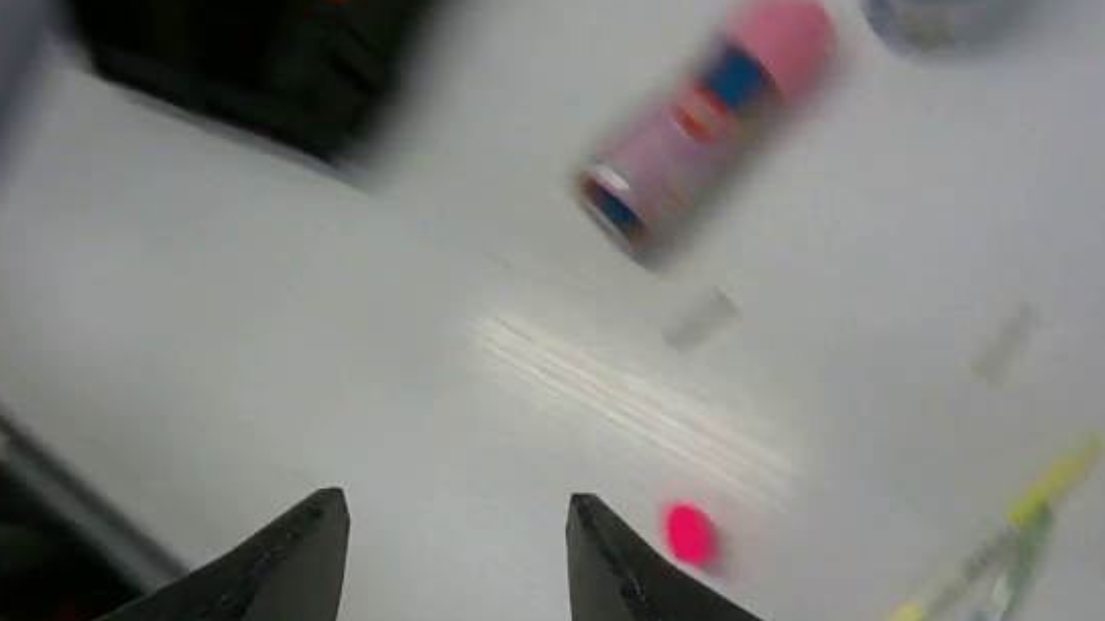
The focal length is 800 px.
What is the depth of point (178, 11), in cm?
45.4
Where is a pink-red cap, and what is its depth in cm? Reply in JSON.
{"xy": [780, 27], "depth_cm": 33.2}
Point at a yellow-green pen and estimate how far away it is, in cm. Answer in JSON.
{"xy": [1079, 461], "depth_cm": 29.2}
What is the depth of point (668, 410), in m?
0.35
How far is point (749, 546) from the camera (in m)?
0.33
